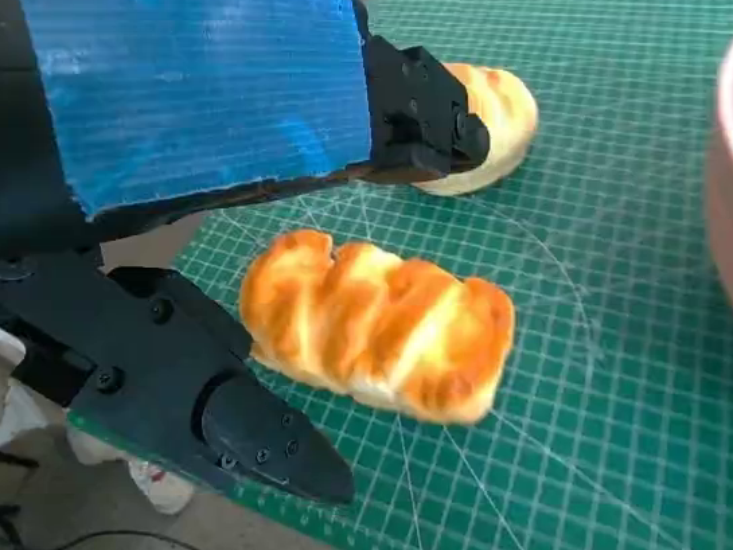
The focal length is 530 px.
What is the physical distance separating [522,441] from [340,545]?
0.252 ft

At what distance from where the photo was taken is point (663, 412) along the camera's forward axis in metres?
0.20

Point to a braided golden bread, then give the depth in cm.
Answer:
(377, 324), 19.4 cm

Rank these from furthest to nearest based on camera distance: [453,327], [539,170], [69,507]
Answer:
1. [69,507]
2. [539,170]
3. [453,327]

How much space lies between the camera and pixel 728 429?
0.19 m

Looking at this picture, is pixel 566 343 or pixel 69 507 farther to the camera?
pixel 69 507

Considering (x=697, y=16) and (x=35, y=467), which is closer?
(x=697, y=16)

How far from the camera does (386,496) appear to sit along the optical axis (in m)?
0.20

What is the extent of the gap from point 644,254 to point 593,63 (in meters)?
0.15

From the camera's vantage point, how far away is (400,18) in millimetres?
384

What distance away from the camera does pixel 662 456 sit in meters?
0.19

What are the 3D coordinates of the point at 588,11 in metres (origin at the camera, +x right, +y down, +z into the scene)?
(0.151, -0.179, 0.349)

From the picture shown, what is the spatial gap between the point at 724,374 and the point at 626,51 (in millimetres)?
215

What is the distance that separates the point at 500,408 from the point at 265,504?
98 millimetres

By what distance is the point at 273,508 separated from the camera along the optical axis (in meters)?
0.20

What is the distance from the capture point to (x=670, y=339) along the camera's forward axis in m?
0.21

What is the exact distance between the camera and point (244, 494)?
0.676 ft

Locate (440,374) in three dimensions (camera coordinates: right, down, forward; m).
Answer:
(0.026, 0.035, 0.185)
